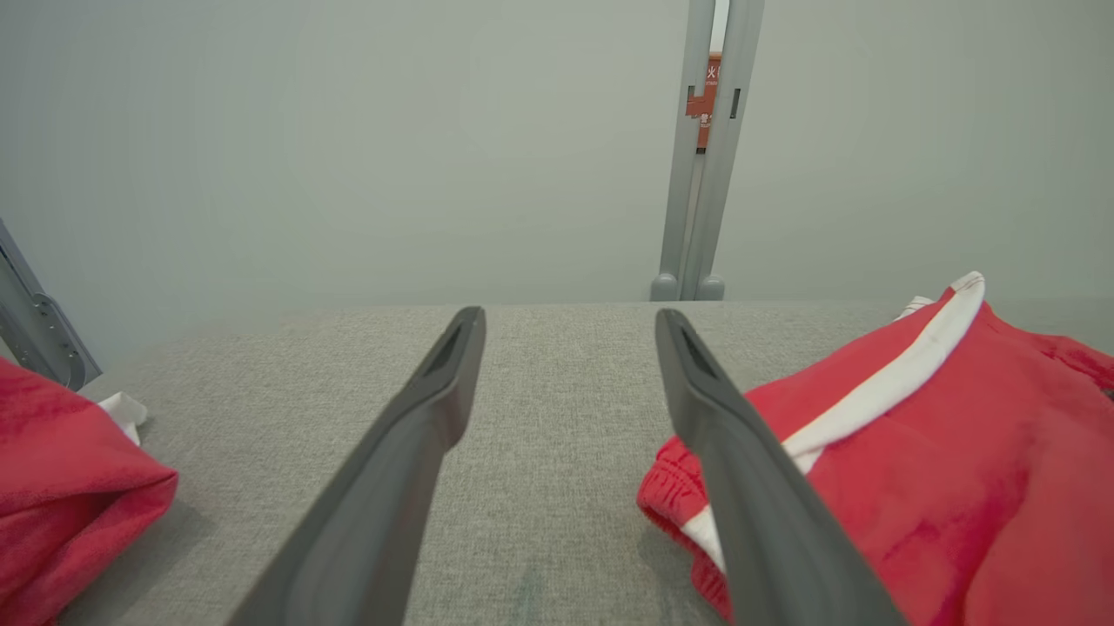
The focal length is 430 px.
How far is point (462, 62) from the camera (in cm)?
50.9
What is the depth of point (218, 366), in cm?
27.9
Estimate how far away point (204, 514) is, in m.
0.180
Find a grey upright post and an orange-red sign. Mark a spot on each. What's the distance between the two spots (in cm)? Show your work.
Grey upright post: pixel (707, 192), depth ≈ 58.6 cm
Orange-red sign: pixel (703, 100), depth ≈ 53.2 cm
Offset in the image plane ≈ 10.5 cm
Depth offset = 58.6 - 53.2 = 5.4 cm
Total distance = √(offset in the image plane² + depth offset²) = √(10.5² + 5.4²) = 11.8 cm
